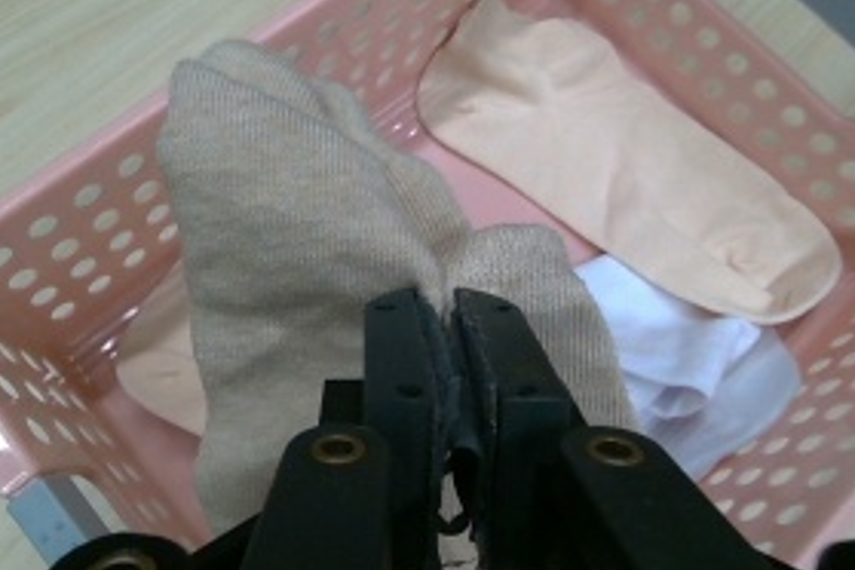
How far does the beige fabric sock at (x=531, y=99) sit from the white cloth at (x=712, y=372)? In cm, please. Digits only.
13.7
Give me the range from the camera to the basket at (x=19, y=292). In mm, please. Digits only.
203
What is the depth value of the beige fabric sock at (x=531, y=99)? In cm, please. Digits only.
28.6
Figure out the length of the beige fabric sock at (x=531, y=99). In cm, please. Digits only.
18.1
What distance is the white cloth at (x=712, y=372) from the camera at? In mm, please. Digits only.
222
